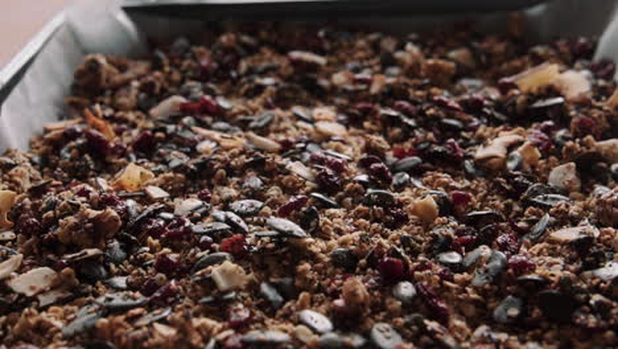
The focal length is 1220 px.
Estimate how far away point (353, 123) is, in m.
0.522
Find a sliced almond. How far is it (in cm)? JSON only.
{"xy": [33, 282], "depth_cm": 42.2}
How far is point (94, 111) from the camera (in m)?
0.528
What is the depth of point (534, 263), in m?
0.422
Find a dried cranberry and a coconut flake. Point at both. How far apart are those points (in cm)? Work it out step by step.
Dried cranberry: pixel (433, 302), depth: about 41.1 cm
Coconut flake: pixel (536, 77), depth: about 53.0 cm
Difference in the image plane: about 10.2 cm
Depth difference = 53.0 - 41.1 = 11.9 cm
Straight-line distance = sqrt(difference in the image plane^2 + depth difference^2) = sqrt(10.2^2 + 11.9^2) = 15.7 cm
